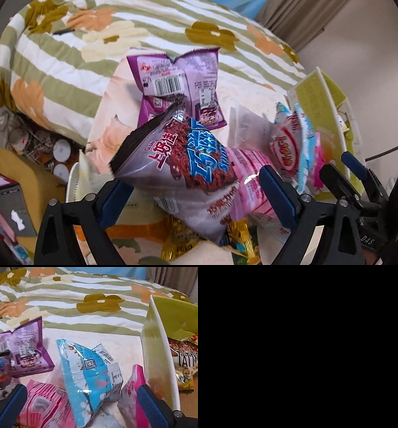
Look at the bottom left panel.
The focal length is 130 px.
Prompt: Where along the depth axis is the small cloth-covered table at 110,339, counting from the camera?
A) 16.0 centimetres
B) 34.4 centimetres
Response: B) 34.4 centimetres

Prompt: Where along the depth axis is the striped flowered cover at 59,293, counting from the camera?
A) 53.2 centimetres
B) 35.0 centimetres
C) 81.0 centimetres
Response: C) 81.0 centimetres

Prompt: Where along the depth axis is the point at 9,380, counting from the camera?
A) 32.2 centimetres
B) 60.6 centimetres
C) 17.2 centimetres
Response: C) 17.2 centimetres

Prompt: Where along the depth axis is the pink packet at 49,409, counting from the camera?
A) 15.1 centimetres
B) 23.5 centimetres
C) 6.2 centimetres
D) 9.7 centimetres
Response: A) 15.1 centimetres

